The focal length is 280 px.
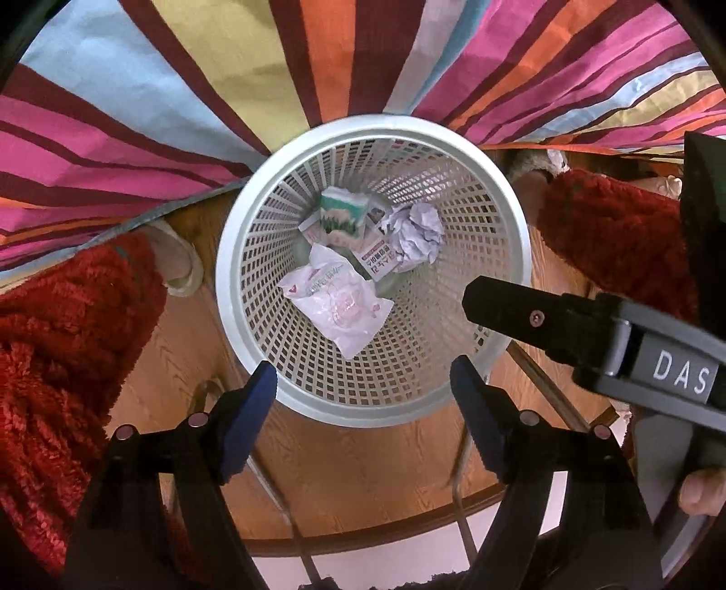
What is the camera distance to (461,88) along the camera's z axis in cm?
11.4

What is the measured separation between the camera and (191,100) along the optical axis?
0.238ft

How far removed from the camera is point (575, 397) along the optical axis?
60.9cm

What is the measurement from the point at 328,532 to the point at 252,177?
0.930m

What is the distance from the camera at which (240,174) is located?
0.214 m

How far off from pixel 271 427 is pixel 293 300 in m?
0.334

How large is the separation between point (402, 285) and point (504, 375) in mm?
343

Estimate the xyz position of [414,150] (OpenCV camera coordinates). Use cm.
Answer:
(3.9, -11.1, 19.2)

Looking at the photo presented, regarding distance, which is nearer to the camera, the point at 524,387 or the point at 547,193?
the point at 547,193

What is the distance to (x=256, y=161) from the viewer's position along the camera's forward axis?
0.569 feet

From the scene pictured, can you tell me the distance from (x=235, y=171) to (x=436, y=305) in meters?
0.253

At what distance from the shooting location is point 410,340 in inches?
12.29

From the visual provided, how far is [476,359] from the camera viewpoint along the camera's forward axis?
235 millimetres

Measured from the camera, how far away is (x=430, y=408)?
0.753ft

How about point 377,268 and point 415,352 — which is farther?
point 377,268

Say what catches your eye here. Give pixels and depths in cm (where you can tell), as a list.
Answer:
- green tissue pack [343, 216]: 32.6 cm
- crumpled paper ball [418, 232]: 29.6 cm
- white mesh wastebasket [254, 345]
- small printed carton [379, 261]: 33.8 cm

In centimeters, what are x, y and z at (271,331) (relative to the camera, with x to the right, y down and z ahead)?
(-8.0, 3.2, 23.3)

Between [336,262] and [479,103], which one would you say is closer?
[479,103]
